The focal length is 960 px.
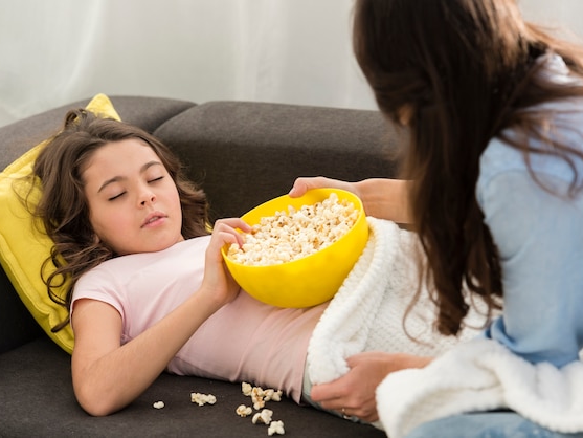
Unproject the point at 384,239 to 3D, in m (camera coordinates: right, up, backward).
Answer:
(0.17, -0.04, -1.74)

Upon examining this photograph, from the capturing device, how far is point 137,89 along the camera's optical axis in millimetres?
2967

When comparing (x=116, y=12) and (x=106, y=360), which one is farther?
(x=116, y=12)

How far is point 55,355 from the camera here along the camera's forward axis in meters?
1.90

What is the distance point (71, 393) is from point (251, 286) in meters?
0.39

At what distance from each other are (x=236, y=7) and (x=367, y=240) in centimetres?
127

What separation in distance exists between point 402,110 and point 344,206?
21.4 inches

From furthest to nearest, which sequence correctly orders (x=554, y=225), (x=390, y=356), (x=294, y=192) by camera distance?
(x=294, y=192) → (x=390, y=356) → (x=554, y=225)

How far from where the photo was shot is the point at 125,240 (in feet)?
6.29

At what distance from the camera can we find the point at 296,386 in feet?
5.45

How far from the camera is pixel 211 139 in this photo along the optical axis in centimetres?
232

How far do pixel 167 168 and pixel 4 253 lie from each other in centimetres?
41

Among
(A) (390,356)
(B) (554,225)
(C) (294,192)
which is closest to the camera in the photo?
(B) (554,225)

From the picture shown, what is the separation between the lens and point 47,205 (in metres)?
1.95

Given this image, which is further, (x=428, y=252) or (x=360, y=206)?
(x=360, y=206)

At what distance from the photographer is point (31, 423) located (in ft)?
5.25

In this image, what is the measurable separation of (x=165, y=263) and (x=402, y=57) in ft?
2.72

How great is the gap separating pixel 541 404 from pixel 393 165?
3.19ft

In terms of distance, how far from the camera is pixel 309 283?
64.8 inches

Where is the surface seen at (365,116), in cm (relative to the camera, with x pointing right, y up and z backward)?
(18, 24, -230)

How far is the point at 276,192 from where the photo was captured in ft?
7.36

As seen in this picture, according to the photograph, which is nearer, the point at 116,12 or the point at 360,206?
the point at 360,206

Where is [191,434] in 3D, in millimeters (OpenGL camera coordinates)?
(-161, -345, -1544)
